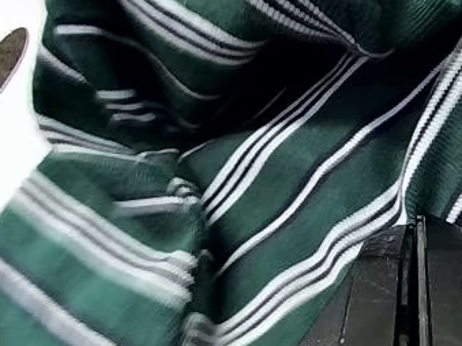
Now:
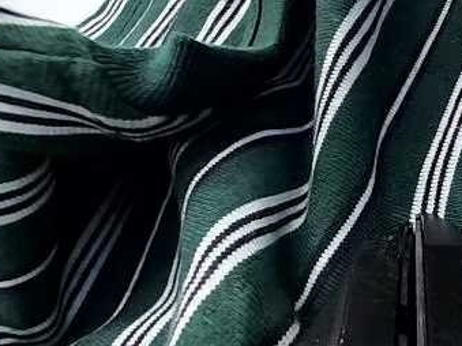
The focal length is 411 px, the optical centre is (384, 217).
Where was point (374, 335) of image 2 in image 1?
on the gripper
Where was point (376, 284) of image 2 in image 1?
on the gripper
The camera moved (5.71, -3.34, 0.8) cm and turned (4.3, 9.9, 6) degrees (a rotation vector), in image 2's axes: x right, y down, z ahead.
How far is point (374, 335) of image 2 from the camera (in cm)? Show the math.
In image 1: it moves with the camera, so can't triangulate
Depth ≈ 6.2 cm
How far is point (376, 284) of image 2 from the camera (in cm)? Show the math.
In image 1: it moves with the camera, so can't triangulate
Depth ≈ 7.0 cm
